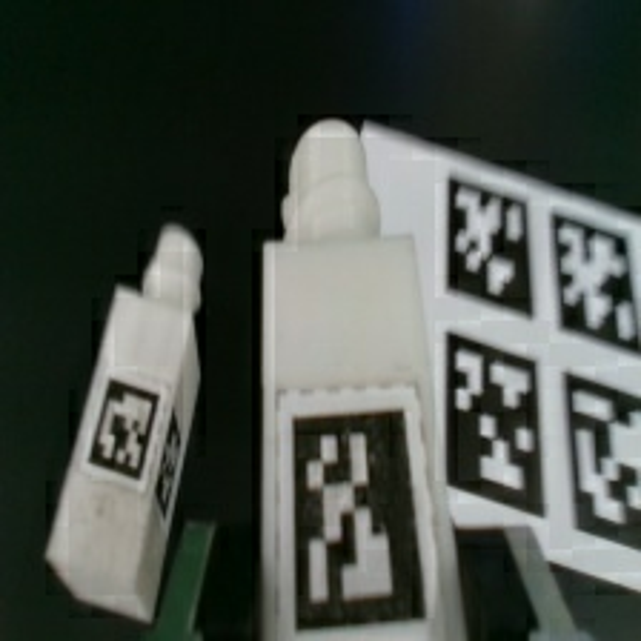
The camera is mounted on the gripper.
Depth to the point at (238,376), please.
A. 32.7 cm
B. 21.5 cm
B
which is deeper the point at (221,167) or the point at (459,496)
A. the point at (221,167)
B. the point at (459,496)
A
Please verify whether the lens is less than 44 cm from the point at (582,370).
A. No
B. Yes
B
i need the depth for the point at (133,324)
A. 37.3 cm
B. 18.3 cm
B
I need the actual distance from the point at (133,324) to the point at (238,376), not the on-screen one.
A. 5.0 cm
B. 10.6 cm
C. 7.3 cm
A
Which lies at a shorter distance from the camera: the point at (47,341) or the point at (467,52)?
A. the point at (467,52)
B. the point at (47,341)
B
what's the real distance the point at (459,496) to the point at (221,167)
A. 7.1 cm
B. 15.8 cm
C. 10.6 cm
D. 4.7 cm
B
